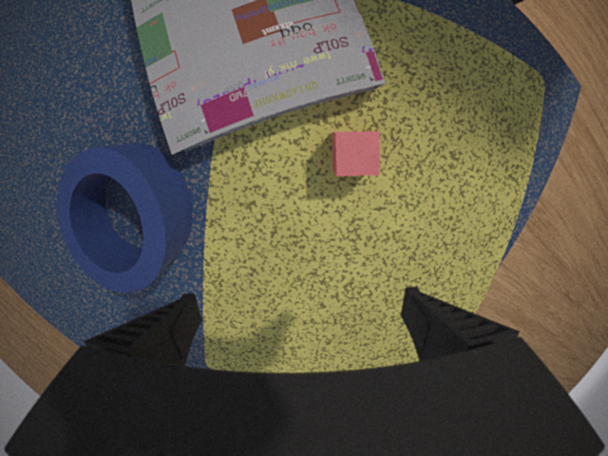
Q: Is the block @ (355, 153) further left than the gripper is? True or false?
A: False
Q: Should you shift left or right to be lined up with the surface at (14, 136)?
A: left
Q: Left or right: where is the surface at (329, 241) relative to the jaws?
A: right
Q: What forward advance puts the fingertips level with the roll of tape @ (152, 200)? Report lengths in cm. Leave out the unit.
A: 4.7
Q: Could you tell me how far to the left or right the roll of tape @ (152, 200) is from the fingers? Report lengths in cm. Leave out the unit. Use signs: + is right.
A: -9.2
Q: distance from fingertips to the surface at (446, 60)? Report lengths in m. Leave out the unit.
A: 0.204
